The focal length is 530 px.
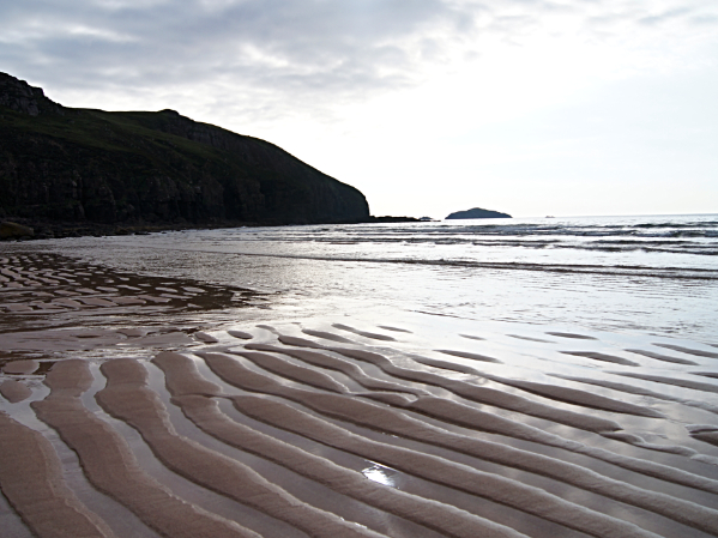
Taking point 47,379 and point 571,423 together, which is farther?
point 47,379

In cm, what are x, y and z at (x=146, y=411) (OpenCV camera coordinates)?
(-134, 90, 327)

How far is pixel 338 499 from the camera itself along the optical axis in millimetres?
2164

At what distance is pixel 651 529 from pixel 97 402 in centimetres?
318

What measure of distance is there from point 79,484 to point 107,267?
14.1m

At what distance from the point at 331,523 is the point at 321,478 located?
38cm

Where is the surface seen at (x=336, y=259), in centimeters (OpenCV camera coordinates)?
(-83, -34, 1868)

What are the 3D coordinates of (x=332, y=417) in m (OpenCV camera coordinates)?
(-0.16, 0.91, 3.21)

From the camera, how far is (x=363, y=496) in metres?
2.18

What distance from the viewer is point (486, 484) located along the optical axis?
7.55 ft

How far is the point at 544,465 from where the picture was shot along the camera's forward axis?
99.3 inches

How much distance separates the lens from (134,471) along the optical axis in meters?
2.38

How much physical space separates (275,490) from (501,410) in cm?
170

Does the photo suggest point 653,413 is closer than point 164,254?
Yes

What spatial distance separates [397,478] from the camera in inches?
93.0

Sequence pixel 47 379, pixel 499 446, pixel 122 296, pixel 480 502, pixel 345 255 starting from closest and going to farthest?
pixel 480 502
pixel 499 446
pixel 47 379
pixel 122 296
pixel 345 255

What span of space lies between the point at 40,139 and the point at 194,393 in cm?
8740

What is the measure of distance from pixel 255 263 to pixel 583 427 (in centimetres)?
1518

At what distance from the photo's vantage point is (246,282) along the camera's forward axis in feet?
38.3

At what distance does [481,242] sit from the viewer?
27531mm

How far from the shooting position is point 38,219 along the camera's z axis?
63.3 metres

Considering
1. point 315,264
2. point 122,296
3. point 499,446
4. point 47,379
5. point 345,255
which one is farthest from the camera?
point 345,255

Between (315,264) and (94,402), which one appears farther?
(315,264)
